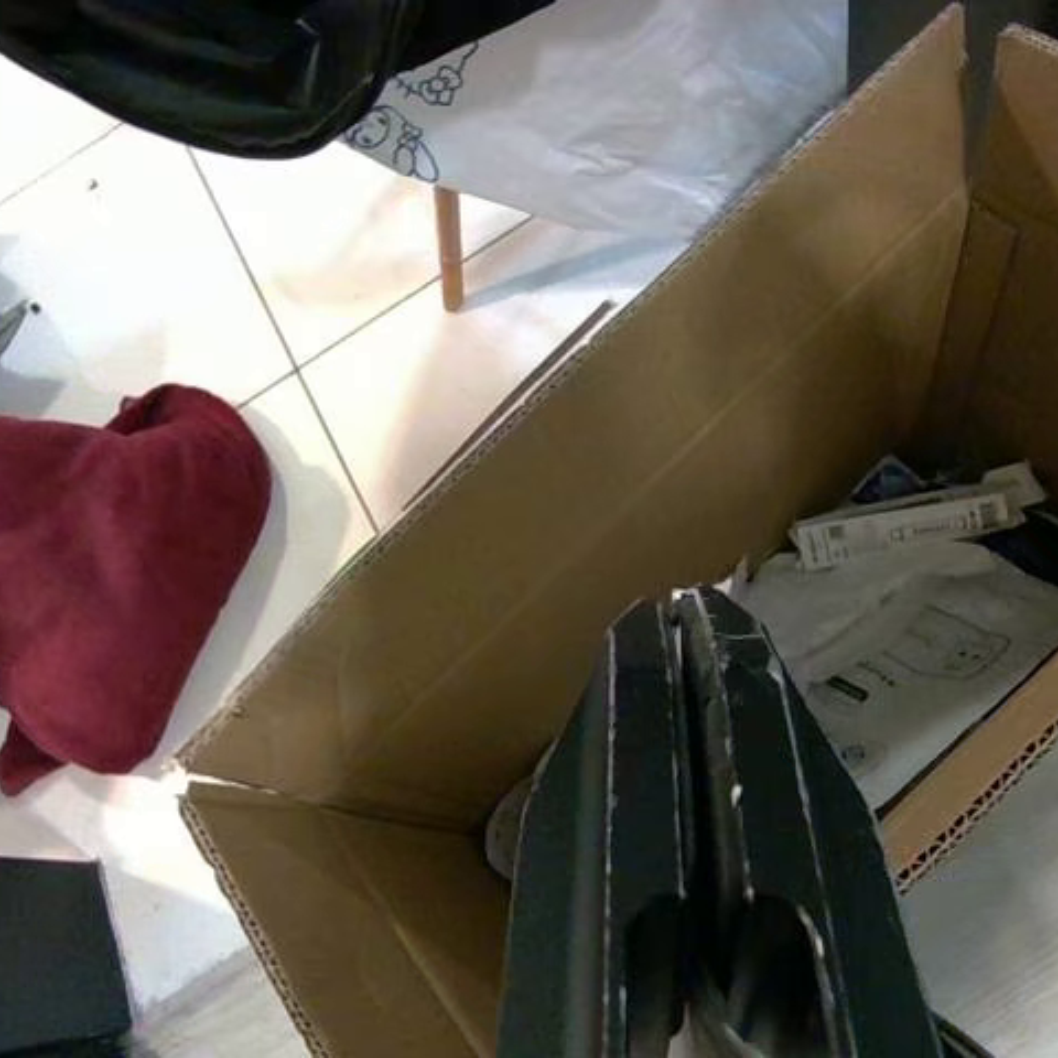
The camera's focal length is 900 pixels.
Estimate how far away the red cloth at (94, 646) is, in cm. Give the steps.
Actual span ~ 30.8 cm
Edge pixels: (56, 423), (116, 770)
Span in pixels = sqrt((116 - 56)**2 + (770 - 423)**2) = 352 px
Distance = focal length * actual span / span in pixels = 900 * 30.8 / 352 = 78.8 cm
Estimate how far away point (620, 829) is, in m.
0.066
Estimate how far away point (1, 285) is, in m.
1.096
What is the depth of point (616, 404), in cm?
36.3
